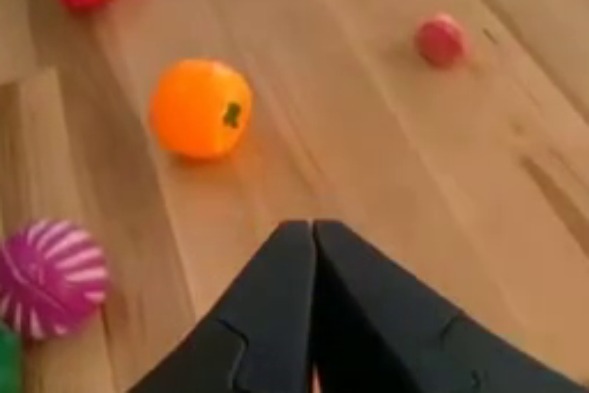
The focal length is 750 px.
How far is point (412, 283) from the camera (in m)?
0.08
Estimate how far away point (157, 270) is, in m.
0.37
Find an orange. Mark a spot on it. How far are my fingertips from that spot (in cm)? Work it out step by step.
Where the fingertips would meet: pixel (323, 256), depth: about 10.9 cm
Orange: pixel (203, 95), depth: about 38.9 cm
Forward = object depth - fingertip depth = 38.9 - 10.9 = 28.0 cm
Right of the fingertips: about -3.5 cm
Down from the fingertips: about -3.6 cm
Straight-line distance = sqrt(forward^2 + right^2 + down^2) = sqrt(28.0^2 + (-3.5)^2 + (-3.6)^2) = 28.4 cm
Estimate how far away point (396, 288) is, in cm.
8.3
